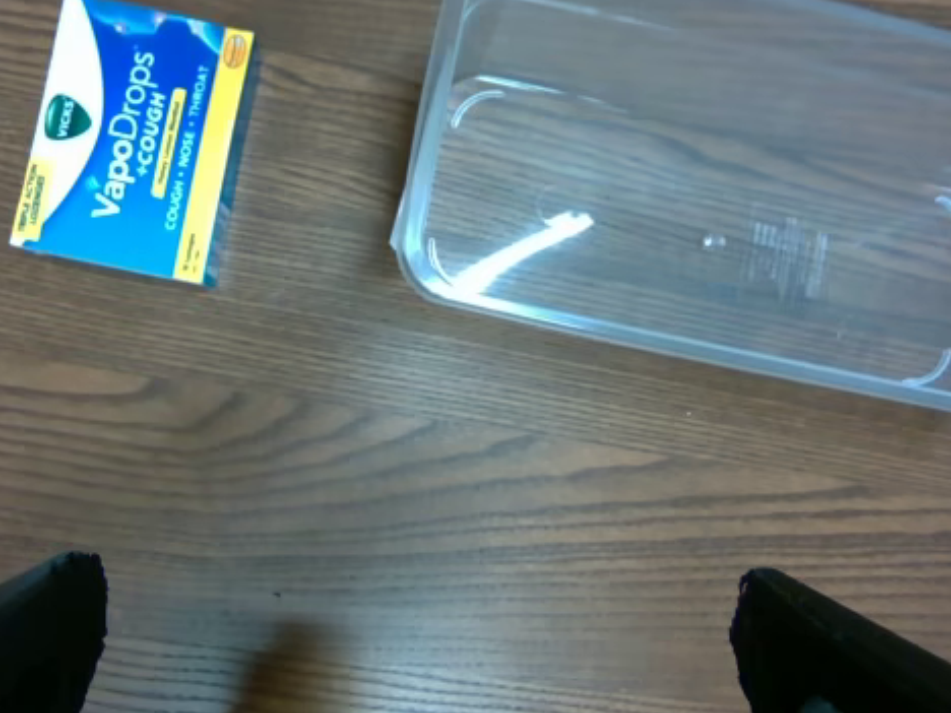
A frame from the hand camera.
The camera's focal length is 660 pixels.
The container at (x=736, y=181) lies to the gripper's right.
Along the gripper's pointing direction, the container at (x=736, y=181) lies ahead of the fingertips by 26.9 cm.
